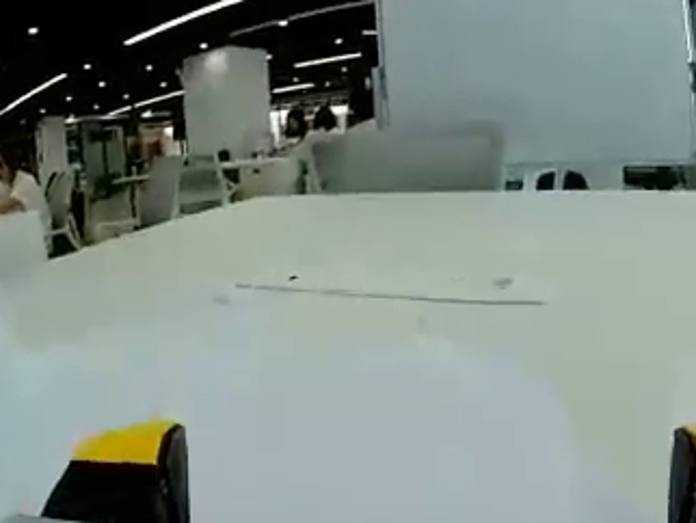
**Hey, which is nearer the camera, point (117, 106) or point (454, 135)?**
point (454, 135)

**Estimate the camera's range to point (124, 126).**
4751 mm

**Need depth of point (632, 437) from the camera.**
159 mm

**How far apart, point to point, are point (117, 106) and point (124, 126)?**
312 mm

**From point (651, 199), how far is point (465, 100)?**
609 mm

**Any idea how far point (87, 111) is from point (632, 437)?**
6081 mm

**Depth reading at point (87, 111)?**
4815 mm

